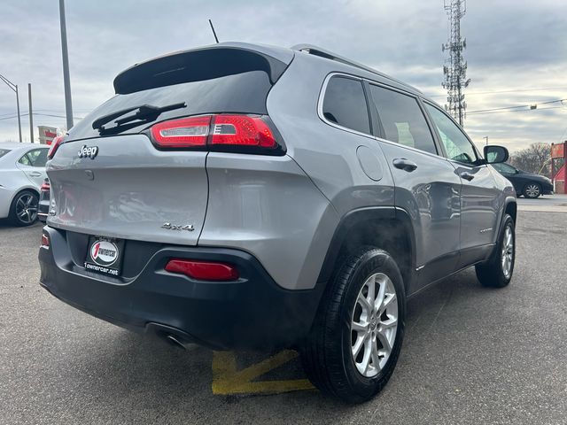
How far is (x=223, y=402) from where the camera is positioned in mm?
2402

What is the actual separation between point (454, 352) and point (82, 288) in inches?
91.7

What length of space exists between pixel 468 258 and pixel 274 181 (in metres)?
2.53

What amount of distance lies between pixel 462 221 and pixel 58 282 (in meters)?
2.89

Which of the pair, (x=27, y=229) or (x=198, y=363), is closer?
(x=198, y=363)

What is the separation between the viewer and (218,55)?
2275 mm

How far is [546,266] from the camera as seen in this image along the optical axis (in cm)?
568

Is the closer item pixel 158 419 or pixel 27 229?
pixel 158 419

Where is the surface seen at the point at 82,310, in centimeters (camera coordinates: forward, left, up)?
(237, 104, -51)

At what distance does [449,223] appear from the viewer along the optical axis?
336cm

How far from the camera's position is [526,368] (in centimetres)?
278

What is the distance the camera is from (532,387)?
2555 mm

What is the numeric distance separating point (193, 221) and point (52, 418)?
1277 mm

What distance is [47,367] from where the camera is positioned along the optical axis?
2.83m

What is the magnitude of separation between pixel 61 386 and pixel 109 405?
0.41 meters

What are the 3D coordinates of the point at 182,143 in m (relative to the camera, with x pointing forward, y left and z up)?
(1.97, 0.44, 0.30)

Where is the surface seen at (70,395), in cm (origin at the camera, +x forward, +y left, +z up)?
(248, 116, -100)

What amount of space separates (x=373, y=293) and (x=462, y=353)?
3.31 ft

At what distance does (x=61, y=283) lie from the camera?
95.2 inches

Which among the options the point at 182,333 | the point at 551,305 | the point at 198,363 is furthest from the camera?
the point at 551,305

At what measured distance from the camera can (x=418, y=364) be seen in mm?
2842

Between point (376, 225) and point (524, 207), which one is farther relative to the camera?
point (524, 207)

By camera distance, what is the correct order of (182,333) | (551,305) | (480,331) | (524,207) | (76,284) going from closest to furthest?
(182,333)
(76,284)
(480,331)
(551,305)
(524,207)
